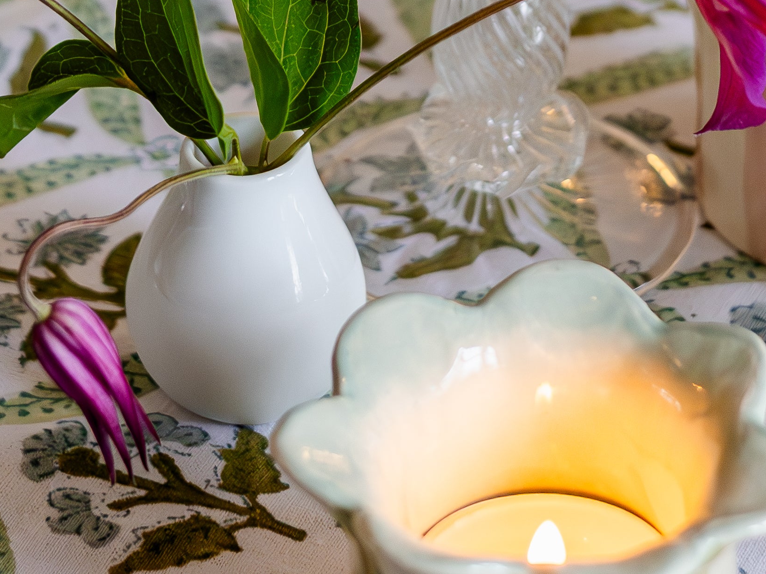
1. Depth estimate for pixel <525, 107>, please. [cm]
57 centimeters.
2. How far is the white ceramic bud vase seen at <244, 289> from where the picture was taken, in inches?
It's roughly 21 inches from the lens.
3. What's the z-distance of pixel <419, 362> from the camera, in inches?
Maybe 19 inches.
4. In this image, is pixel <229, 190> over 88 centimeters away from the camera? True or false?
False
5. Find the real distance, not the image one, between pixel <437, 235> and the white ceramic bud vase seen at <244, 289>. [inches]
About 3 inches, straight-line.
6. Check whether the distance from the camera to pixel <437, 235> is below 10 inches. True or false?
False
